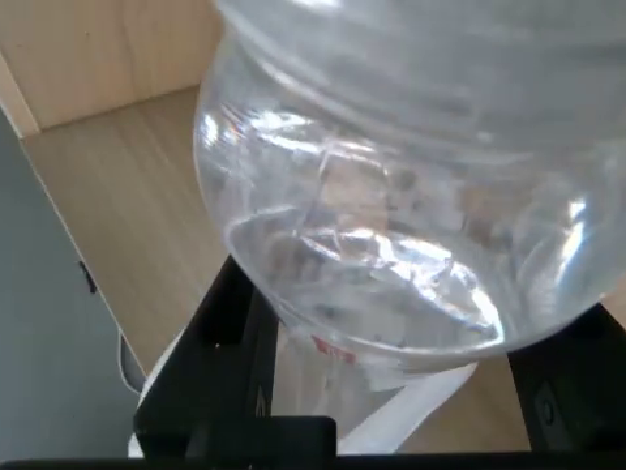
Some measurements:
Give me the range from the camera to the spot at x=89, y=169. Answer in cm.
approx. 50.1 centimetres
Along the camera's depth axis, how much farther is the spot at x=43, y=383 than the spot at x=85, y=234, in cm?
approx. 48.4 centimetres
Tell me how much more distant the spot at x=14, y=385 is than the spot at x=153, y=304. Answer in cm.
approx. 49.4 centimetres
